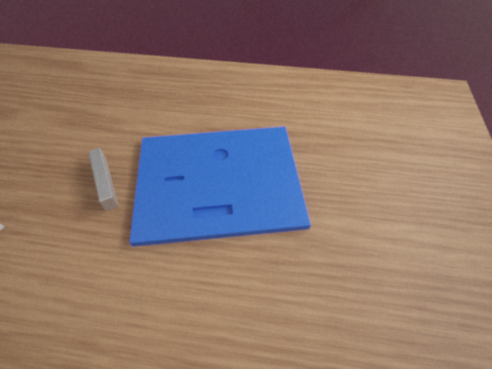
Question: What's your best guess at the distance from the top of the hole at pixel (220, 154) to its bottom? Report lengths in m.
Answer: 0.003

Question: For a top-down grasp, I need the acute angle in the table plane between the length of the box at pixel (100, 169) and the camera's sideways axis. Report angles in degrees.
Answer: 65

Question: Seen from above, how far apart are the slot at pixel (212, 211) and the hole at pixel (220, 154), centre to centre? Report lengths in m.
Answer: 0.065

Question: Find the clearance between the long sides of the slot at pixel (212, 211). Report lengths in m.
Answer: 0.010

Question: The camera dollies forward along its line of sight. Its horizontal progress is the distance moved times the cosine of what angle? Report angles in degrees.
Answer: 55

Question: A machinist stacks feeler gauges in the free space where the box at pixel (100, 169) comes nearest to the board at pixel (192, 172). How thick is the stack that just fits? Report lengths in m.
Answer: 0.016

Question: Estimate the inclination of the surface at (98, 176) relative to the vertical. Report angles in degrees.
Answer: 89

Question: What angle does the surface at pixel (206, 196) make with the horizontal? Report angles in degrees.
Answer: 0

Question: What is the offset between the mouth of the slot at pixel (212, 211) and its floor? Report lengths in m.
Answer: 0.005

